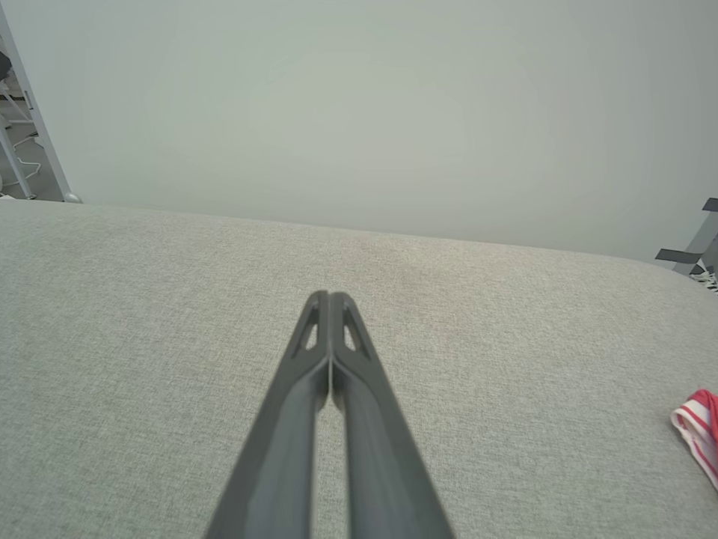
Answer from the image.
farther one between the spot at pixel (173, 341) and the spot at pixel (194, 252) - the spot at pixel (194, 252)
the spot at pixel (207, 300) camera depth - 29.3 cm
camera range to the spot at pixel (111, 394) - 21.7 cm
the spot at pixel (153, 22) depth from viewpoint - 49.5 cm
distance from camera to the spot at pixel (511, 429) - 23.7 cm
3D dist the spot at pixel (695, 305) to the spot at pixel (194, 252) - 49.1 cm
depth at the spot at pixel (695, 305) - 38.0 cm
